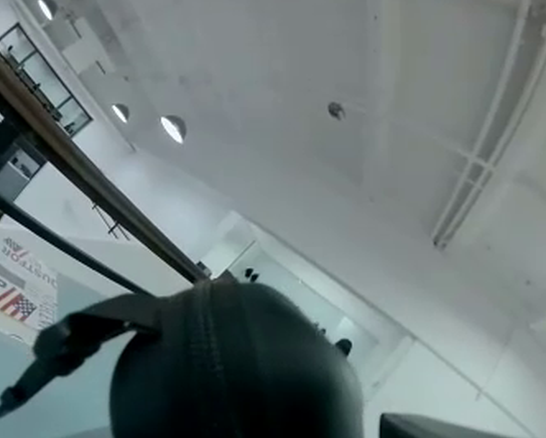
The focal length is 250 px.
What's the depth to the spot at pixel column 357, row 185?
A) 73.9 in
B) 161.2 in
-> B
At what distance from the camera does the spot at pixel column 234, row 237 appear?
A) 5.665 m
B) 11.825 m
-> A
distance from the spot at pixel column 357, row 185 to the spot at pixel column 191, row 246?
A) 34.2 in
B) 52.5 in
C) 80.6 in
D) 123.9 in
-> D
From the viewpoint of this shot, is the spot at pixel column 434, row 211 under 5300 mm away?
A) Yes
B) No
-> A
